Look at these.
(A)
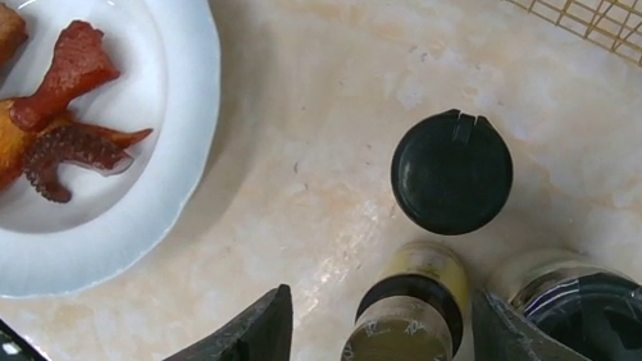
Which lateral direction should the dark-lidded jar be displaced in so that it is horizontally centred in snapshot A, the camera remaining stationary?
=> Left
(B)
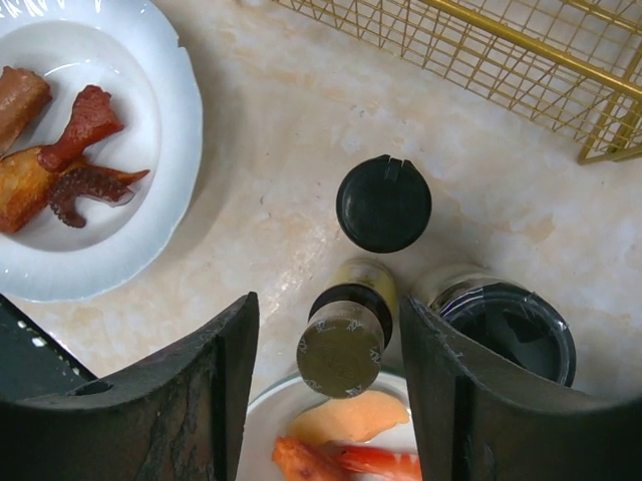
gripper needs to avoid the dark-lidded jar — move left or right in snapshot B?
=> Left
